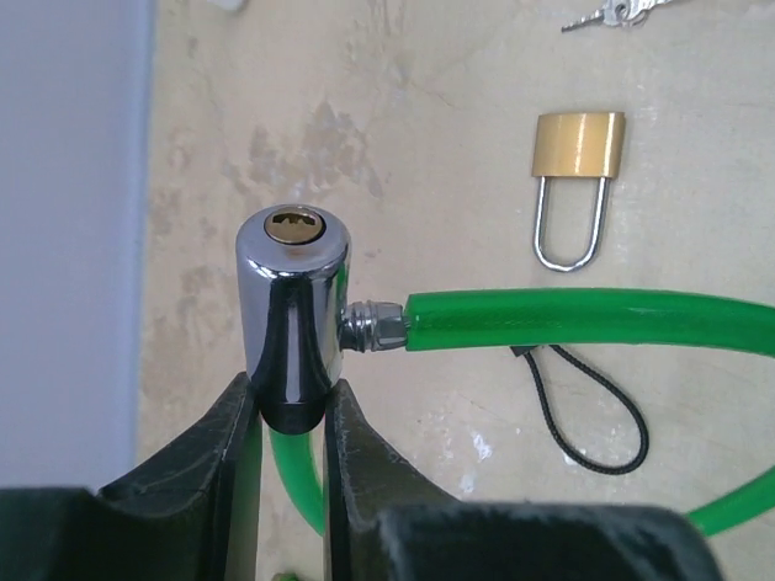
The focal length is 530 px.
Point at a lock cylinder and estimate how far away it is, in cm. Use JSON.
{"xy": [291, 239], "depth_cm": 9.4}
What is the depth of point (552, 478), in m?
0.409
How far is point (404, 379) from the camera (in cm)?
47.7
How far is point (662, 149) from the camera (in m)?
0.360
